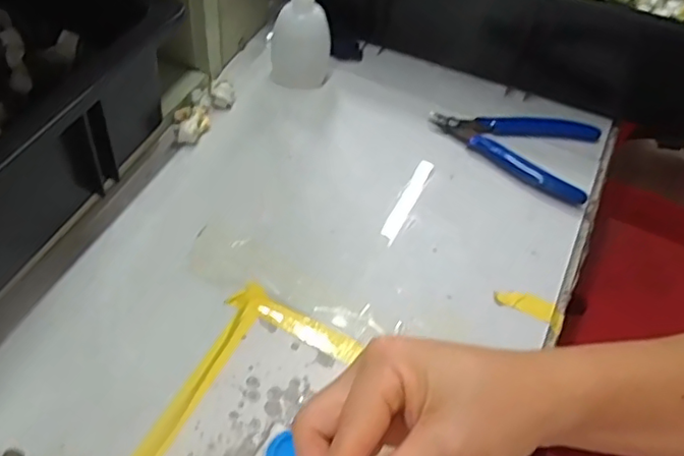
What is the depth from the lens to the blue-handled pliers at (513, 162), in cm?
45.3
